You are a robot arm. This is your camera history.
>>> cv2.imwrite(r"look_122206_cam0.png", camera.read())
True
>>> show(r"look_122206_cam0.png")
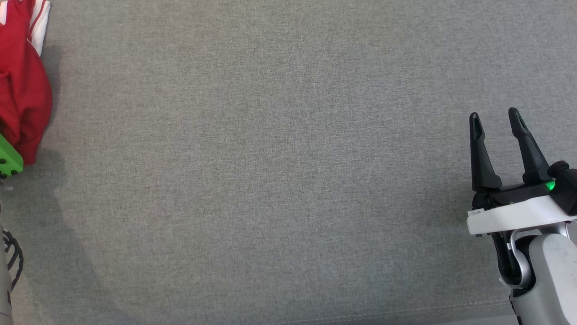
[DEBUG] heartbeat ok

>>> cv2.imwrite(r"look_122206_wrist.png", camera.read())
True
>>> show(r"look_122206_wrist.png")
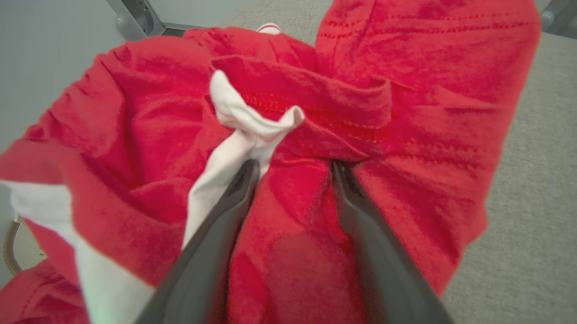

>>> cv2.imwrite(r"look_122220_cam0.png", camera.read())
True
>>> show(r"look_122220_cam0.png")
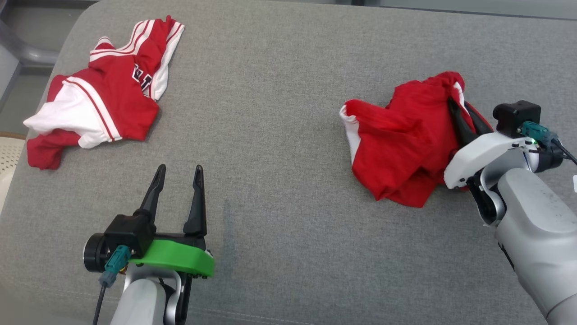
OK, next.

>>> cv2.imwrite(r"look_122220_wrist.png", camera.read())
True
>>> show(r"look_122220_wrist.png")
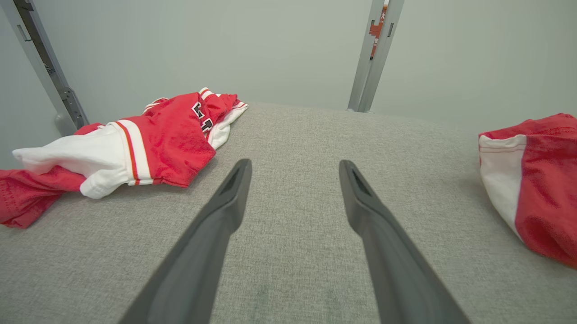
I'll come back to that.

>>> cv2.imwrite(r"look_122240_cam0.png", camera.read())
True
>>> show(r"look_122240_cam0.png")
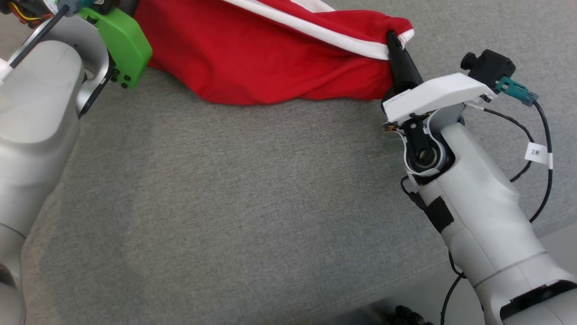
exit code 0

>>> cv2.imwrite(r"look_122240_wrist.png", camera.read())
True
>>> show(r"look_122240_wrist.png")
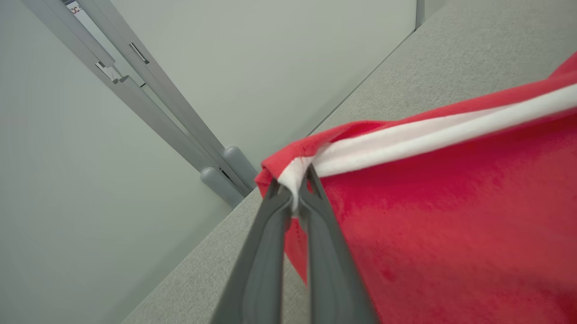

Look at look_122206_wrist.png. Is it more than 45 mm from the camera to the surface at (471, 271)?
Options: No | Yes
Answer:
Yes
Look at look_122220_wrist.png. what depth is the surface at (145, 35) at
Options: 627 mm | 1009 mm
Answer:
627 mm
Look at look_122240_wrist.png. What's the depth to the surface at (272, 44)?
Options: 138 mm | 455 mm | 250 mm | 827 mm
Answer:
455 mm
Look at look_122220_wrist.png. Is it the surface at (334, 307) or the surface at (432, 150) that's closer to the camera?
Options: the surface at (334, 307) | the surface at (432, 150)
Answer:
the surface at (334, 307)
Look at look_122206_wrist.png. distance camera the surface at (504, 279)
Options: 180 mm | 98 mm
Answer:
98 mm
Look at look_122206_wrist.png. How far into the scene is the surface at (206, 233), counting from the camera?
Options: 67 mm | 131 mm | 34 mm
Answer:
67 mm
